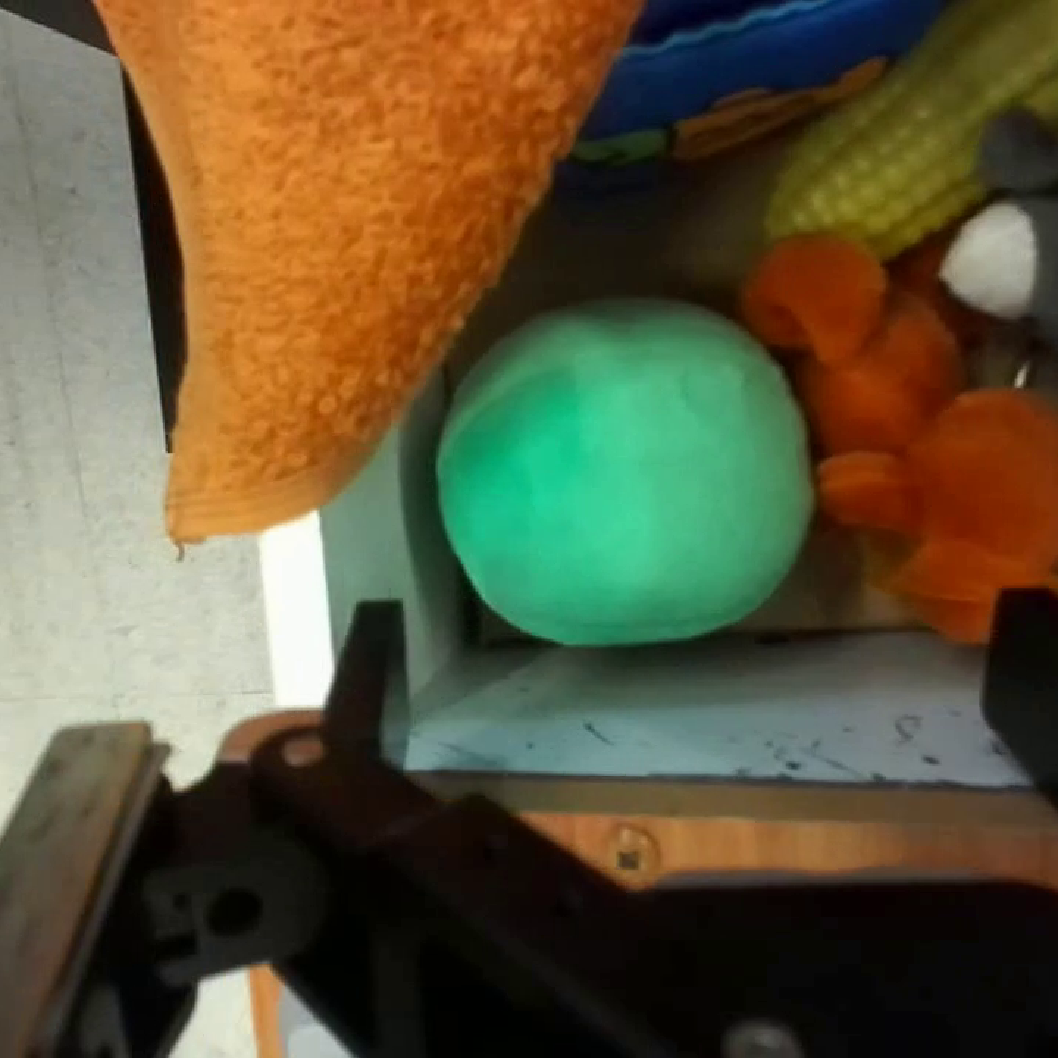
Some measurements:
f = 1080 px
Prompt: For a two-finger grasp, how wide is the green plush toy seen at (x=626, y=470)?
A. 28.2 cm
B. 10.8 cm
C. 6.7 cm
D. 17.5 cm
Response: C.

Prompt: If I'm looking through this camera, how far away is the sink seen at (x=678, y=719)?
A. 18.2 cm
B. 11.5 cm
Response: A.

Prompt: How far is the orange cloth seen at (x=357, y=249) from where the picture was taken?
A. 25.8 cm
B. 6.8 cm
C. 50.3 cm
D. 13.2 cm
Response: D.

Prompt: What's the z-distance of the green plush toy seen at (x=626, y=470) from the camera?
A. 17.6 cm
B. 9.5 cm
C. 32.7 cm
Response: A.

